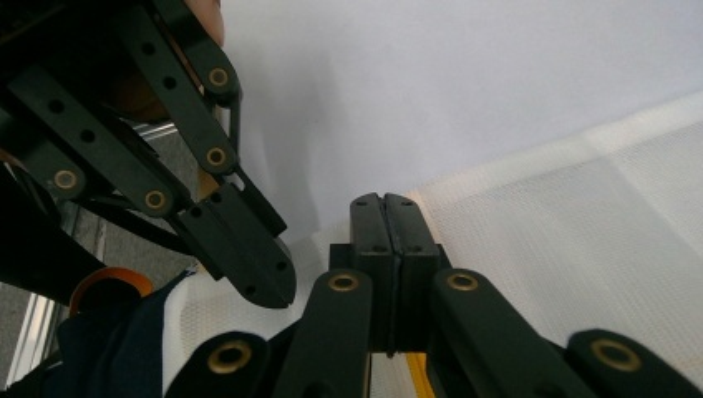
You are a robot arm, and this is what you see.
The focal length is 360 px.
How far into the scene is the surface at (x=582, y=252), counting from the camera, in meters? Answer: 0.108
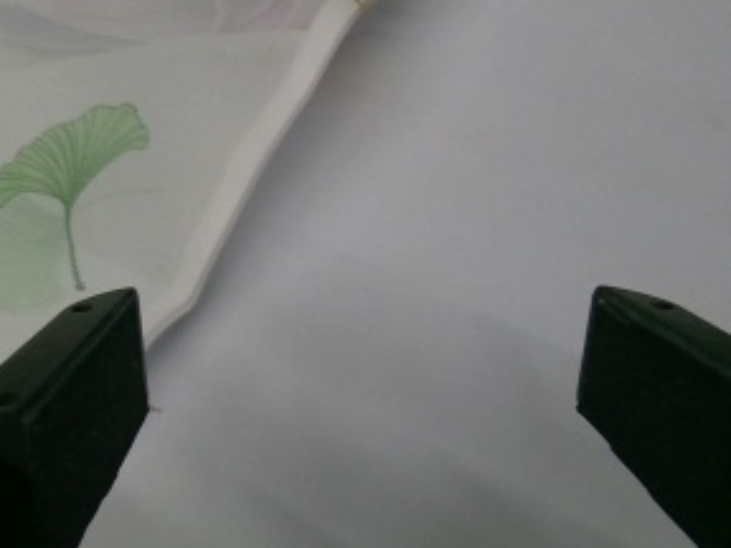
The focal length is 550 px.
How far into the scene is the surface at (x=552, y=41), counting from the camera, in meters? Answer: 0.234
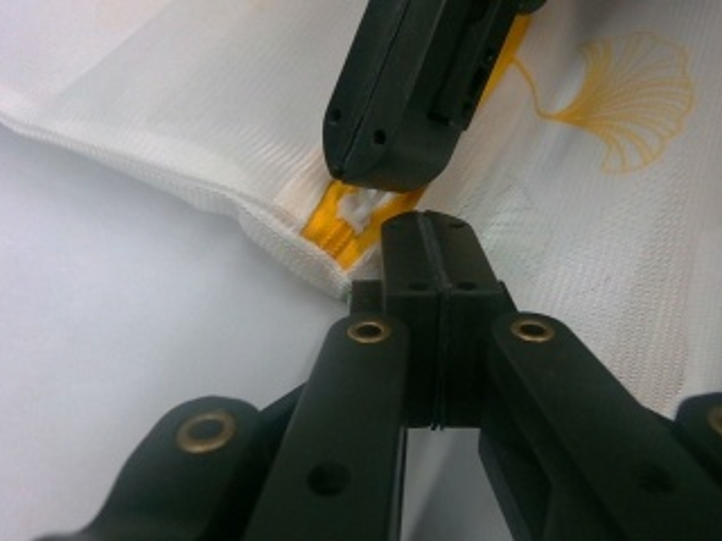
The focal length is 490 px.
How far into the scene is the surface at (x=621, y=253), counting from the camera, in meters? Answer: 0.110
